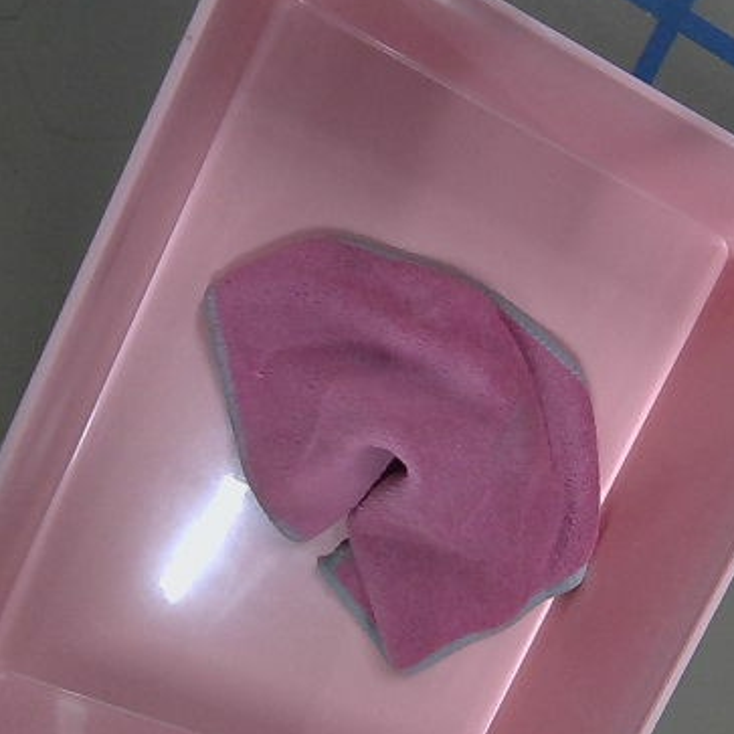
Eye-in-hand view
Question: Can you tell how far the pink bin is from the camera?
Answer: 410 millimetres.

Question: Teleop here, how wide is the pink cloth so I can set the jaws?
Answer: 144 millimetres.

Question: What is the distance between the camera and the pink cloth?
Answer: 352 millimetres.

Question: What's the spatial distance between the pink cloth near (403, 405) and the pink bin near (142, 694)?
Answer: 183 millimetres.

